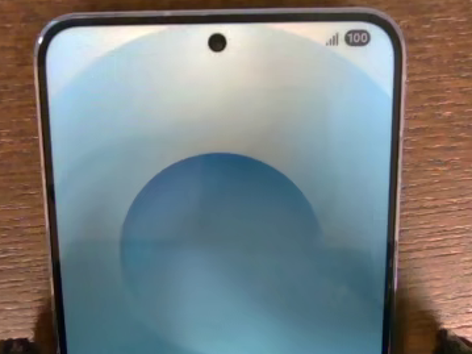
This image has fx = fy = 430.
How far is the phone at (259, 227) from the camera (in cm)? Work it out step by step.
Physical size ~ 7.1 cm
Opposite edges: (49, 227), (396, 227)
Size in the image = 396 - 49 = 347 px
Depth = focal length * physical size / size in the image = 430 * 7.1 / 347 = 8.8 cm
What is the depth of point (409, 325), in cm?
9.7
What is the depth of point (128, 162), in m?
0.084
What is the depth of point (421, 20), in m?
0.089
